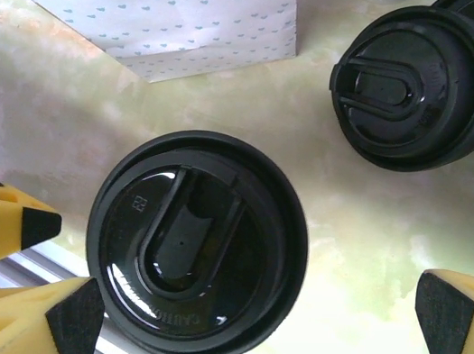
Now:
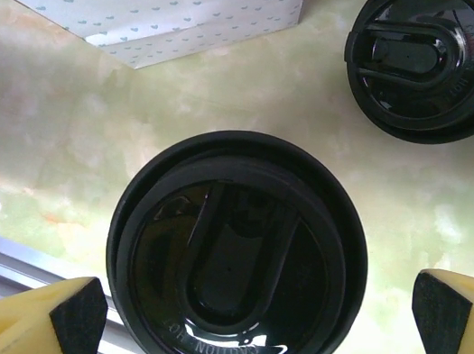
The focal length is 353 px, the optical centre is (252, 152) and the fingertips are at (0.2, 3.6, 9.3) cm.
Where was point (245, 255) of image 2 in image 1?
[196, 231]
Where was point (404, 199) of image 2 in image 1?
[382, 226]
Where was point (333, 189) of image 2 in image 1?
[283, 188]
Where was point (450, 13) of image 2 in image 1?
[418, 53]
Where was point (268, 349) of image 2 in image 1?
[208, 320]
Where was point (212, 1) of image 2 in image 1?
[211, 27]
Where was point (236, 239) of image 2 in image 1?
[190, 218]
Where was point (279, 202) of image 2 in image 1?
[228, 188]
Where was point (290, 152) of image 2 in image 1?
[250, 153]
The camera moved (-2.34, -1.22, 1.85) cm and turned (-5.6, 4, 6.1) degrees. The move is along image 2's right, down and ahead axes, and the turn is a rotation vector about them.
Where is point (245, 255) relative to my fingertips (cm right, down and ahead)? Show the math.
Match in image 1: (196, 231)
Lens distortion: small
Without the rotation = (196, 231) rotated by (5.6, -4, -6.1) degrees = (179, 203)
Shift in x = 179 - 245 = -66 px
Pixels from centre = 179 - 252 = -73 px
Depth = (focal length × move right - pixels from centre × move ahead) / shift = (353 × (-2.34) - (-73) × 1.85) / (-66) = (-826.02 - (-135.05)) / (-66) = -690.97 / (-66) = 10.5 cm
Right of the camera = (x - centre x) × depth / focal length = (245 - 252) × 10.5 / 353 = -0.2 cm
Down from the camera = (y - centre y) × depth / focal length = (255 - 152) × 10.5 / 353 = 3.1 cm
From the fingertips = (right, down, depth) - fingertips = (-0.2, 3.1, 10.5) - (0.2, 3.6, 9.3) = (-0.4, -0.5, 1.2) cm
Would the fingertips close on that exact spot? maybe
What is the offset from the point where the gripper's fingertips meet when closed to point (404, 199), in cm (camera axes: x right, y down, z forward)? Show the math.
Match in image 1: (382, 226)
Lens distortion: small
Without the rotation = (382, 226) rotated by (5.6, -4, -6.1) degrees = (358, 177)
Shift in x = 358 - 404 = -46 px
Pixels from centre = 358 - 252 = 106 px
Depth = (focal length × move right - pixels from centre × move ahead) / shift = (353 × (-2.34) - 106 × 1.85) / (-46) = (-826.02 - 196.1) / (-46) = -1022.12 / (-46) = 22.2 cm
Right of the camera = (x - centre x) × depth / focal length = (404 - 252) × 22.2 / 353 = 9.6 cm
Down from the camera = (y - centre y) × depth / focal length = (199 - 152) × 22.2 / 353 = 3.0 cm
From the fingertips = (right, down, depth) - fingertips = (9.6, 3.0, 22.2) - (0.2, 3.6, 9.3) = (9.4, -0.6, 12.9) cm
Would the fingertips close on that exact spot? no
